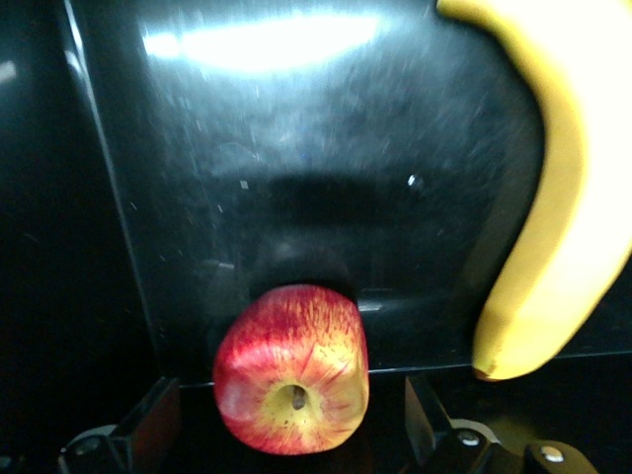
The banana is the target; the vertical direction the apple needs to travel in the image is up.
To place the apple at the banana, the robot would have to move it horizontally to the right in the image.
